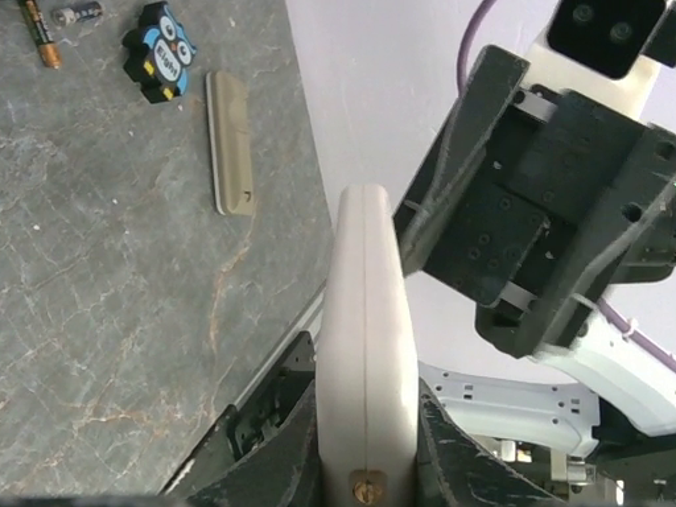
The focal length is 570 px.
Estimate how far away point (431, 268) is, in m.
0.264
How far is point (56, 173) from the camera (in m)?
0.363
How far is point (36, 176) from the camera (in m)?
0.349
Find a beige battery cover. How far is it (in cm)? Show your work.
Location: (233, 140)
Endpoints: (224, 71), (236, 215)
Span in the image = √((236 − 224)² + (215 − 71)²) = 144 px
True span ≈ 13.3 cm
Distance from the camera = focal length × true span / span in the image = 570 × 13.3 / 144 = 52.6 cm
